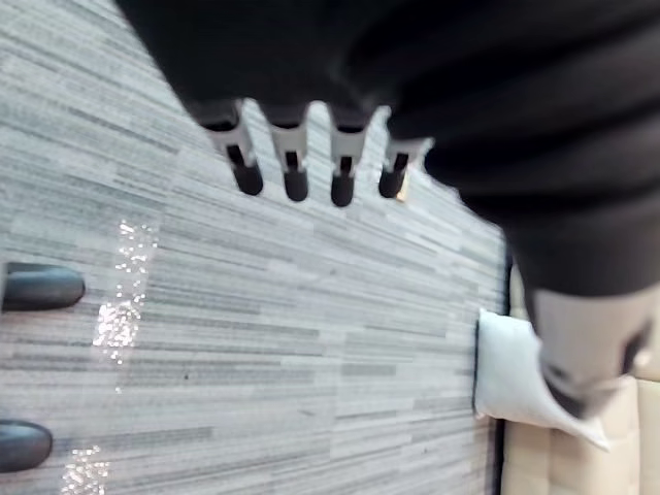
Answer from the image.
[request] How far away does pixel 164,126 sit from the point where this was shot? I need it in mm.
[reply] 580
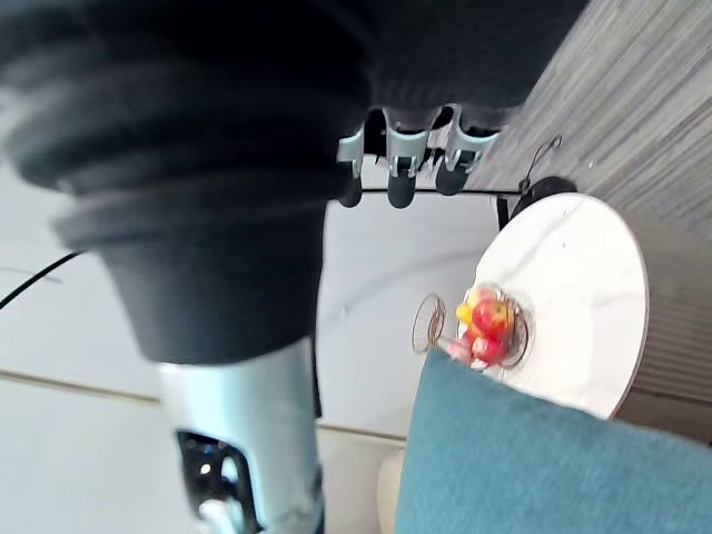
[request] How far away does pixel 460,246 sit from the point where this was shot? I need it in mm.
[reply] 1470
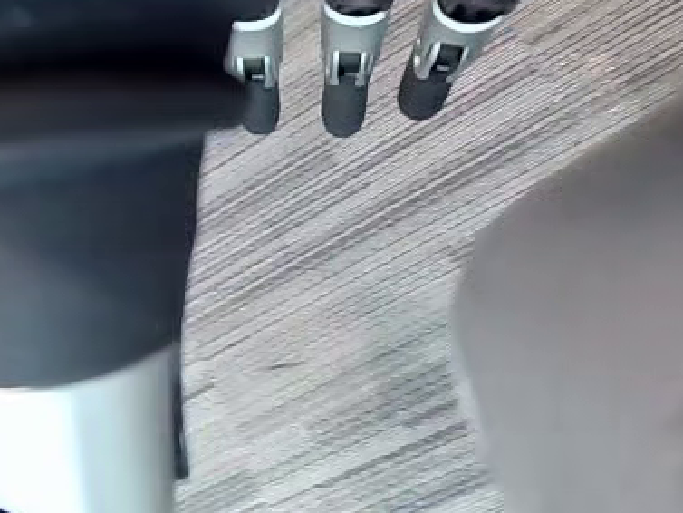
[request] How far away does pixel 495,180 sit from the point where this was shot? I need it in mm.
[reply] 576
